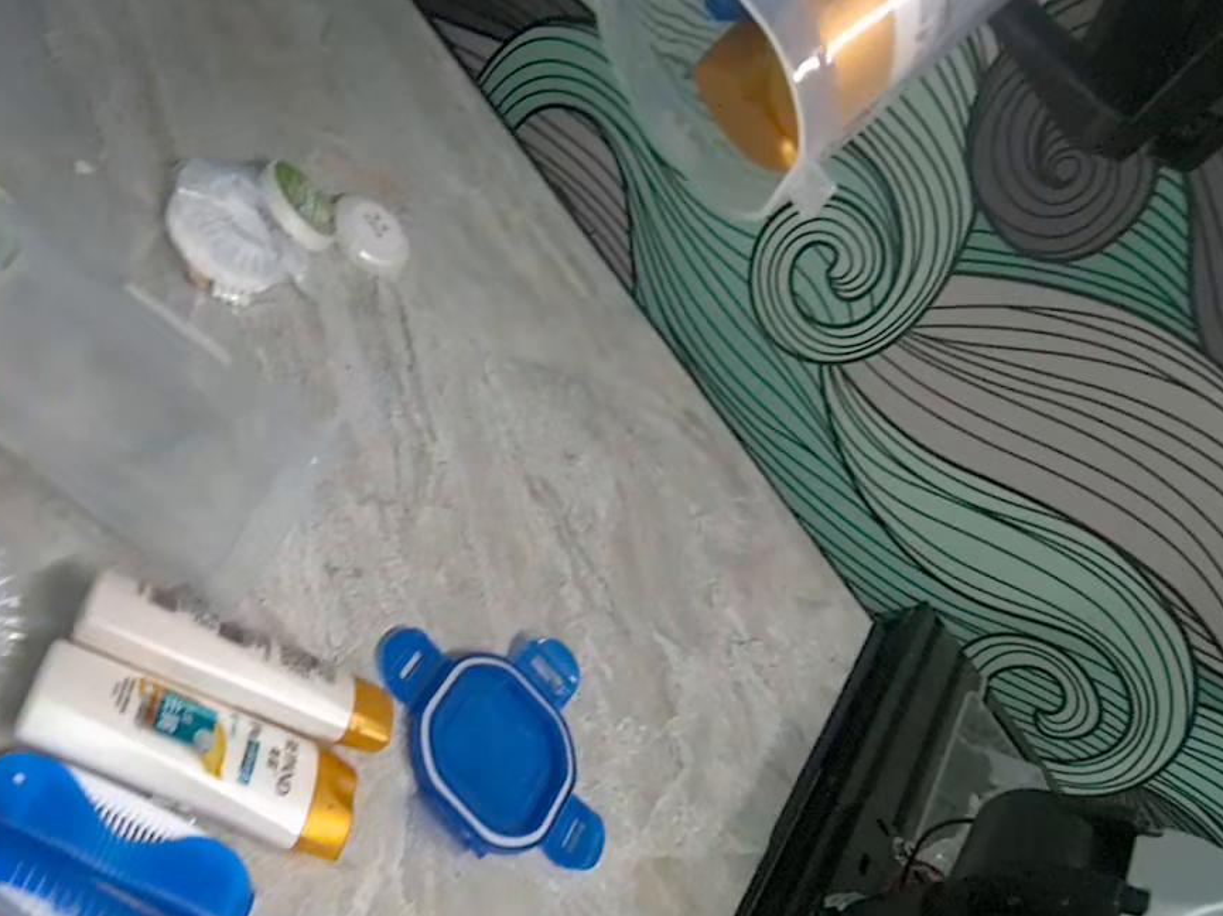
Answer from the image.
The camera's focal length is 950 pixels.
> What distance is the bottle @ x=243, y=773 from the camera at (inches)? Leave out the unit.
13.2
